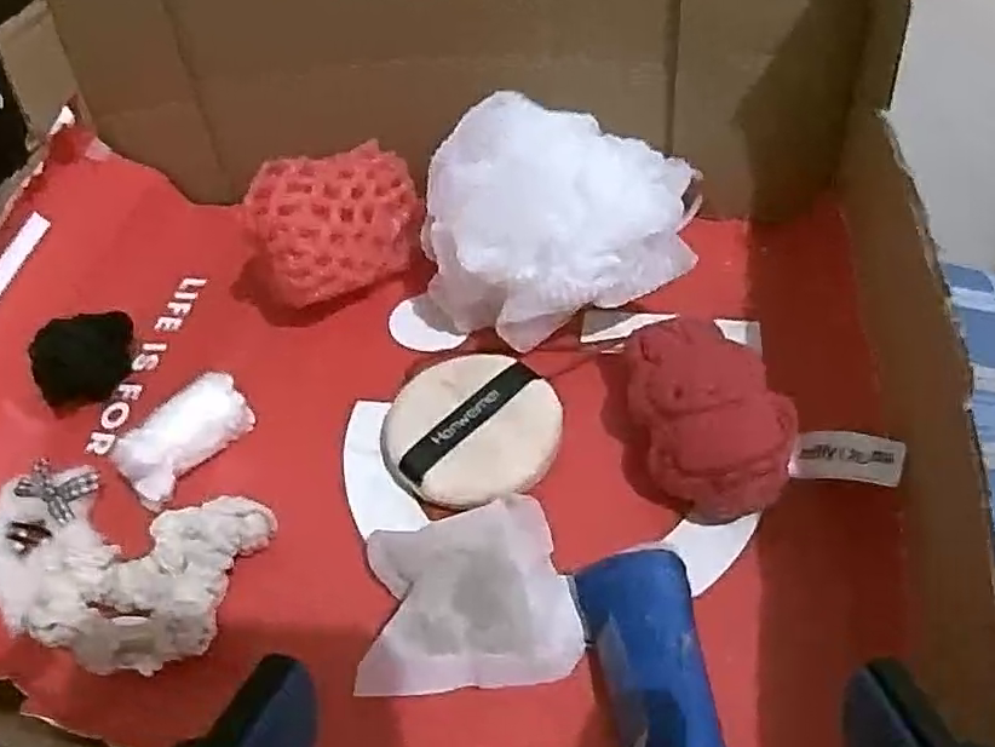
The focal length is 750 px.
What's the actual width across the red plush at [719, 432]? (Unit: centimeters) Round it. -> Around 4 centimeters, I'd say.
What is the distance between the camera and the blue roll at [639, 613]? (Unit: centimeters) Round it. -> 19 centimeters.
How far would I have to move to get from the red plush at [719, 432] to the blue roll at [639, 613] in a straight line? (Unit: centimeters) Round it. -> Estimated: 6 centimeters.
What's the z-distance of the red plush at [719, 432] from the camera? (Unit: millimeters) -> It's 205 millimeters away.
